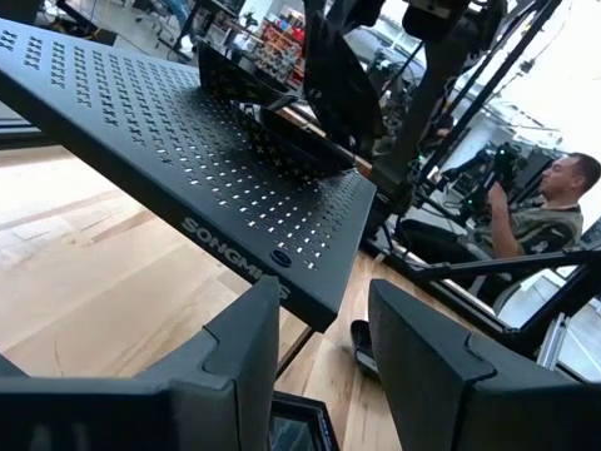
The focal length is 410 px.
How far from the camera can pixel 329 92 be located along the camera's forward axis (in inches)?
12.06

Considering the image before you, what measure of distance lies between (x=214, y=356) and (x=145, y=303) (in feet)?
0.947

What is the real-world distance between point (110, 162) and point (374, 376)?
0.343m

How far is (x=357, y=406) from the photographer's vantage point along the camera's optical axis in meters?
0.362

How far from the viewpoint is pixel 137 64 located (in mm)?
294

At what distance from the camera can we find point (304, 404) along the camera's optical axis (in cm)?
31.7

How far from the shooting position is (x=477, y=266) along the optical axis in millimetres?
766

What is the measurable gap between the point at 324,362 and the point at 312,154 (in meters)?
0.200

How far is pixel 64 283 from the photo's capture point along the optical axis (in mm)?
295

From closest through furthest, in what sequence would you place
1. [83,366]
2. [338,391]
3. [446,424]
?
[446,424]
[83,366]
[338,391]

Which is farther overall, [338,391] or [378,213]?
[378,213]

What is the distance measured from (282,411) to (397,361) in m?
0.249

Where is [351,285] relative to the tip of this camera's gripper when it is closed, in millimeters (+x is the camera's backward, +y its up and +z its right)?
(-463, -64, 63)

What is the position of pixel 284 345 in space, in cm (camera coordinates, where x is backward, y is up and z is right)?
(-37.7, -11.1, -1.5)

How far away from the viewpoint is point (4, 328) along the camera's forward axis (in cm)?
24.1

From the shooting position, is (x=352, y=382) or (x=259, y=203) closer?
(x=259, y=203)

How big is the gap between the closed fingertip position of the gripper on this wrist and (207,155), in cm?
13.3

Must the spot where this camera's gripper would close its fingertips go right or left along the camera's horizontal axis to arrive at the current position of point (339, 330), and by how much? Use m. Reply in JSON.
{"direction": "right", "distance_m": 0.035}

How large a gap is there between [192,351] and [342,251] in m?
0.147

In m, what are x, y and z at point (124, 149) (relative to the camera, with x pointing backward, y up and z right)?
(-0.166, 0.031, -0.073)

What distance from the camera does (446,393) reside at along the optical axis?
0.066m

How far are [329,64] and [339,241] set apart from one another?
0.151m

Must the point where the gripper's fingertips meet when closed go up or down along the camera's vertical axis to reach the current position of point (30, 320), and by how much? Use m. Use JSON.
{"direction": "down", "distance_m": 0.041}

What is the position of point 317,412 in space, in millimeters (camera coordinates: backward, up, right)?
(-315, -146, 13)

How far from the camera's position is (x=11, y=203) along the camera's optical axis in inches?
13.13

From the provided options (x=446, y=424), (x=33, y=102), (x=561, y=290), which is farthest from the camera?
(x=561, y=290)
